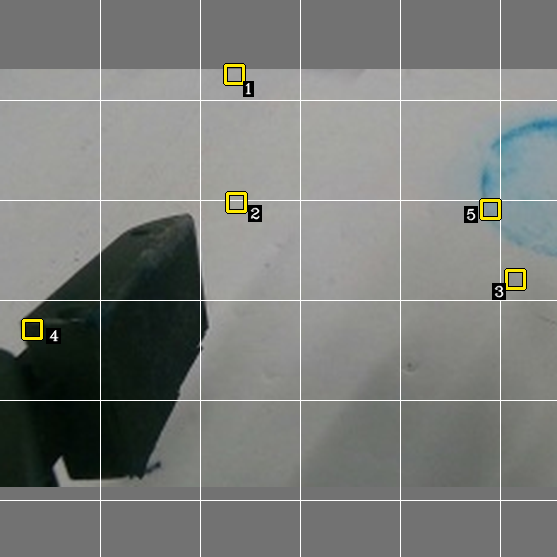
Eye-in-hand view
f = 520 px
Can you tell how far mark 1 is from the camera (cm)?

20.6 centimeters

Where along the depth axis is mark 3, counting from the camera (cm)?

12.8 centimeters

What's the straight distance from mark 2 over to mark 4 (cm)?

10.5 centimeters

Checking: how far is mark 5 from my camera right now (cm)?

14.1 centimeters

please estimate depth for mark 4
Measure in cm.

7.4 centimeters

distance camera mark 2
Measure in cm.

17.2 centimeters

